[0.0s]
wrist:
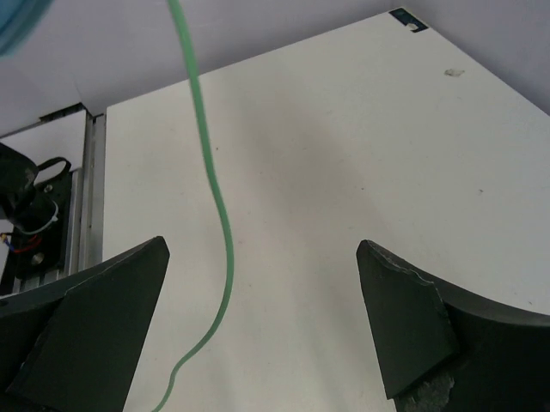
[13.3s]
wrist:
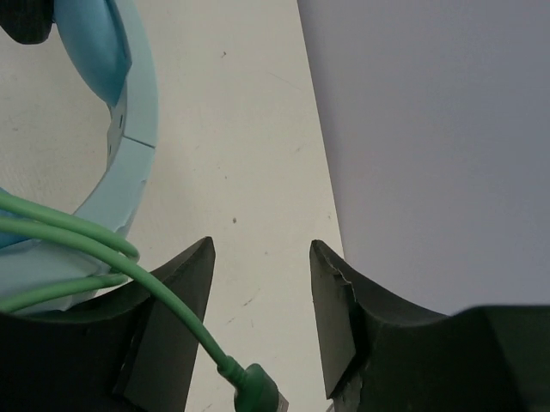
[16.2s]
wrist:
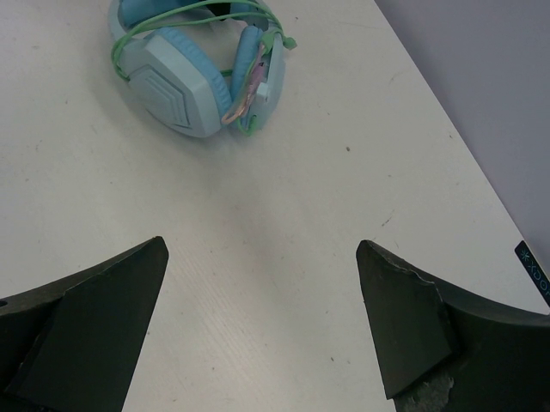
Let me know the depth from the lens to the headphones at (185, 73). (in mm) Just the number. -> 290
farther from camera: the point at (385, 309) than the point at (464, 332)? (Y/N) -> Y
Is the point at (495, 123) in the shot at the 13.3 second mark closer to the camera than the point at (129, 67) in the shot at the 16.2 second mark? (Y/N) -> N
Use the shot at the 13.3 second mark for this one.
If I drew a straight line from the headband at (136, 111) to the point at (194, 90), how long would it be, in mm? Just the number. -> 318
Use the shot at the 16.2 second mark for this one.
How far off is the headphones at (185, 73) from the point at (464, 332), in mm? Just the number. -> 289
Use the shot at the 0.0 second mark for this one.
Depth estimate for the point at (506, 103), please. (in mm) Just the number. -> 524
